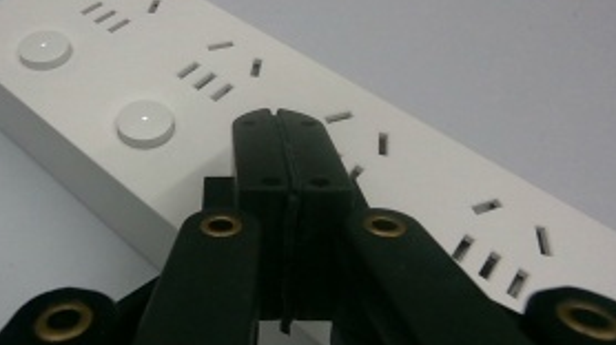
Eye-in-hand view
Would a gripper starting at the left edge of the image have more or less risk of hitting the power strip than one at the right edge? more
Scanning this image right to left, as in Arabic, would you reach the round button at pixel (147,118) after or before the centre? after
